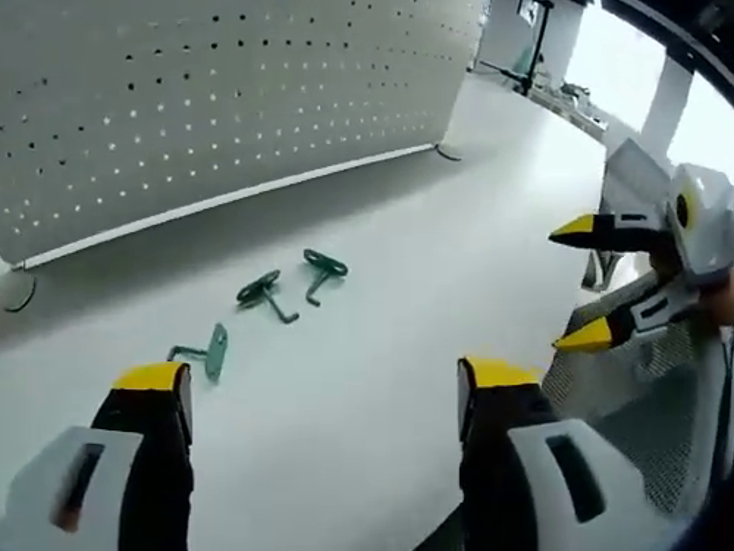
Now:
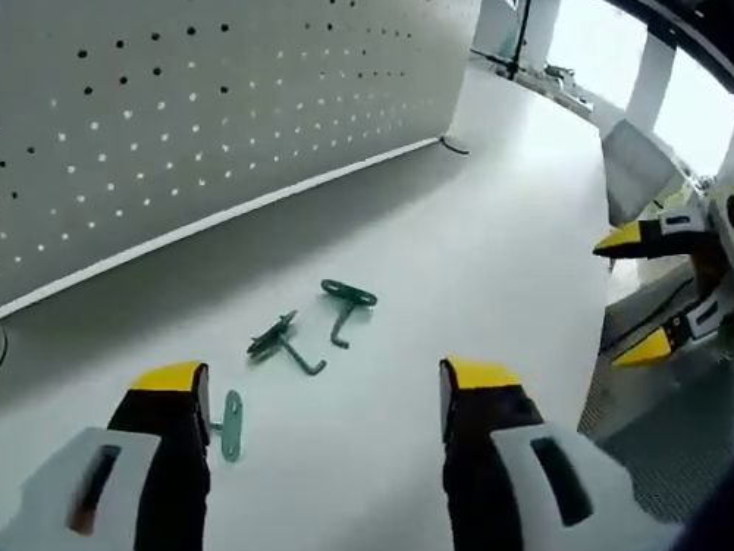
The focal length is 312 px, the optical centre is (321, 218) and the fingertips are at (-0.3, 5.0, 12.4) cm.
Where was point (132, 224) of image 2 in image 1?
[155, 196]
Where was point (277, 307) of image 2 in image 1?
[265, 268]
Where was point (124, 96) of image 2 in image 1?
[157, 92]
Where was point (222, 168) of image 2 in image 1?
[233, 156]
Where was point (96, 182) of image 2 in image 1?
[129, 159]
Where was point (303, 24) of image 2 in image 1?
[313, 41]
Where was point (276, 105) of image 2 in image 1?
[282, 107]
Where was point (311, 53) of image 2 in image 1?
[316, 66]
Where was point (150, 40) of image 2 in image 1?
[182, 50]
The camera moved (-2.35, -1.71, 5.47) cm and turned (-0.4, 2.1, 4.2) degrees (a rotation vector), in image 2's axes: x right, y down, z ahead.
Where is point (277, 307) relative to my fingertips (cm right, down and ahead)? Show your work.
Match in image 1: (265, 268)
Lens distortion: small
Without the rotation = (265, 268) rotated by (0.4, -2.1, -4.2) degrees = (257, 271)
Parallax in y = 271 - 307 = -36 px
Pixels from centre = 271 - 218 = 53 px
Depth = (focal length * move down - pixels from centre * move ahead) / parallax = (312 * (-1.71) - 53 * 5.47) / (-36) = (-533.52 - 289.91) / (-36) = -823.43 / (-36) = 22.9 cm
Right of the camera ≈ -3.4 cm
Down from the camera ≈ 6.8 cm
From the fingertips = (right, down, depth) - fingertips = (-3.4, 6.8, 22.9) - (-0.3, 5.0, 12.4) = (-3.1, 1.8, 10.5) cm
Would the fingertips close on that exact spot? no
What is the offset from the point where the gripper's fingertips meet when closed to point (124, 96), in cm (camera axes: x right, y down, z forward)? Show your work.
Match in image 1: (157, 92)
Lens distortion: too large to triangulate
Depth ≈ 16.8 cm
Right of the camera ≈ -13.4 cm
Down from the camera ≈ -8.3 cm
From the fingertips = (right, down, depth) - fingertips = (-13.4, -8.3, 16.8) - (-0.3, 5.0, 12.4) = (-13.1, -13.3, 4.4) cm
Would the fingertips close on that exact spot? no
